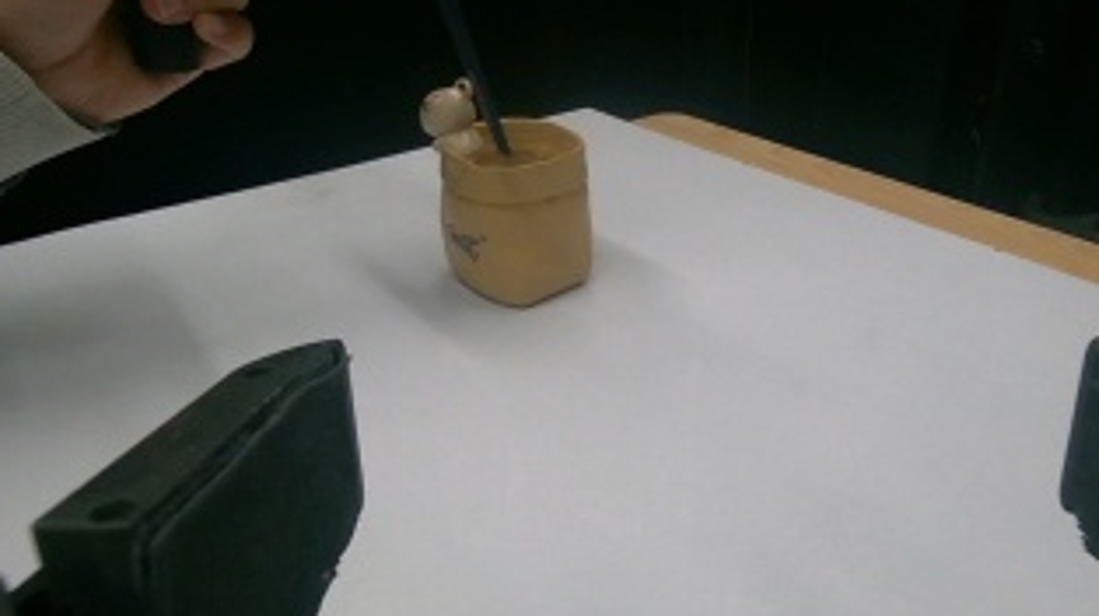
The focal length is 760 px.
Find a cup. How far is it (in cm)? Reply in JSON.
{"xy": [512, 201], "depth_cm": 36.4}
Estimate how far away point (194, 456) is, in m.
0.07
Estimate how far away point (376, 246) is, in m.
0.46
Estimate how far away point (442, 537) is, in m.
0.26
